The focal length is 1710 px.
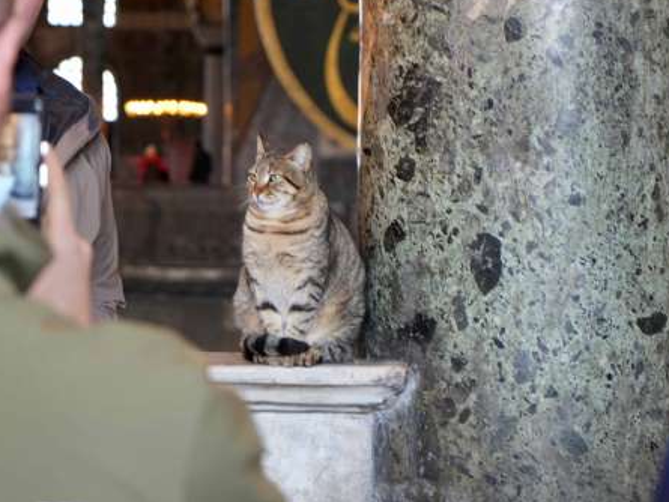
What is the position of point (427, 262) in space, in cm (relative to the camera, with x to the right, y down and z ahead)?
(17, 2, 310)

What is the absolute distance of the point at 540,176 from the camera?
9.83ft

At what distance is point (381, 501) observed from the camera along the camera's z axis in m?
3.19

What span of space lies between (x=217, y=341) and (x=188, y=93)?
18380 mm

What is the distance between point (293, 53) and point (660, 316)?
8283 millimetres

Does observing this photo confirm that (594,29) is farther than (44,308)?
Yes

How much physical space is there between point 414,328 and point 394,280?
0.33 feet

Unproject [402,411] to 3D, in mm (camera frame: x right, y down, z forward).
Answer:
(124, 293, 3145)

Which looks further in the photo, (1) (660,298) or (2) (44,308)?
(1) (660,298)

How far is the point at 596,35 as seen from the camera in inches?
118

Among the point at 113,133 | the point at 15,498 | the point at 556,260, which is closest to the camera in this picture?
the point at 15,498

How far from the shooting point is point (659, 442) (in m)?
3.06

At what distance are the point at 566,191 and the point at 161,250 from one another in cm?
1207

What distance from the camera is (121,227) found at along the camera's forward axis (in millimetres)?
15135

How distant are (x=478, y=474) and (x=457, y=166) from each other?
55 centimetres

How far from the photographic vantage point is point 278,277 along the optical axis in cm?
348

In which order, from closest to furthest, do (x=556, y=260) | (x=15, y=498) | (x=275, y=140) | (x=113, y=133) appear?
1. (x=15, y=498)
2. (x=556, y=260)
3. (x=275, y=140)
4. (x=113, y=133)

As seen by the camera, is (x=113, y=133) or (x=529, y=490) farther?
(x=113, y=133)

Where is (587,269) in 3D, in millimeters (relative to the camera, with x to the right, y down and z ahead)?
(440, 32, 3001)

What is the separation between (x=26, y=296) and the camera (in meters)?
1.19

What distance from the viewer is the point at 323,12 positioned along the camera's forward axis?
1108cm

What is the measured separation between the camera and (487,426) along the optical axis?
3.04m

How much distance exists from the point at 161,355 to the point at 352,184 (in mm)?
13865
